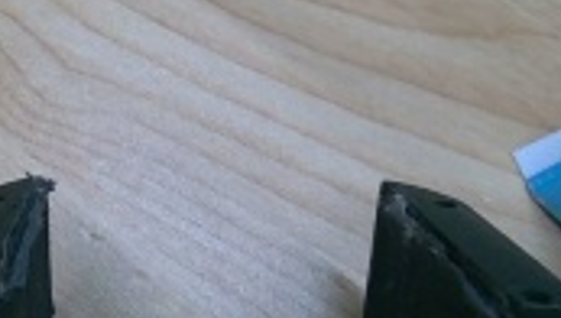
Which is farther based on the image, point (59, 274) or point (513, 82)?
point (513, 82)

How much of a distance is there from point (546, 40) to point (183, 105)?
0.239 feet

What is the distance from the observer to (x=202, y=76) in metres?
0.13

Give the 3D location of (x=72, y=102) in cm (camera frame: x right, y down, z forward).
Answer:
(-3.8, -1.0, 12.5)

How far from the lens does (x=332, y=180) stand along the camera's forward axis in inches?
4.88

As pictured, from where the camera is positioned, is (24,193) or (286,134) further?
(286,134)

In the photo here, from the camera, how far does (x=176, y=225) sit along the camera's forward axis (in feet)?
0.37

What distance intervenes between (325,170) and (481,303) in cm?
5.2

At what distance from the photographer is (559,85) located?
5.66 inches

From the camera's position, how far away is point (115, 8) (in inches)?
5.47

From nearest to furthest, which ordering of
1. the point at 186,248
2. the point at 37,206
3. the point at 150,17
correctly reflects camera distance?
1. the point at 37,206
2. the point at 186,248
3. the point at 150,17

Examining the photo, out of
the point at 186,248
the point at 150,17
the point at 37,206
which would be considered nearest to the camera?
the point at 37,206

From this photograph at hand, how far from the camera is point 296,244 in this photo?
0.12 metres

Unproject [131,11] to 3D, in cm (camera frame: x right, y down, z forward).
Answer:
(-3.0, -2.9, 13.9)

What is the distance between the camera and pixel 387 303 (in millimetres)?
98

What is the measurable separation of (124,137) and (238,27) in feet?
0.11

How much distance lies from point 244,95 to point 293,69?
0.037ft

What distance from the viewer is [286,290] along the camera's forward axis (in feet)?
0.36

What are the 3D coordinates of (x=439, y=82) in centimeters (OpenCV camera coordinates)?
(2.9, -1.4, 14.0)

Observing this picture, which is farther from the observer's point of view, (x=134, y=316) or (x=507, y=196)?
(x=507, y=196)

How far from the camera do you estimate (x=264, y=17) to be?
143 mm
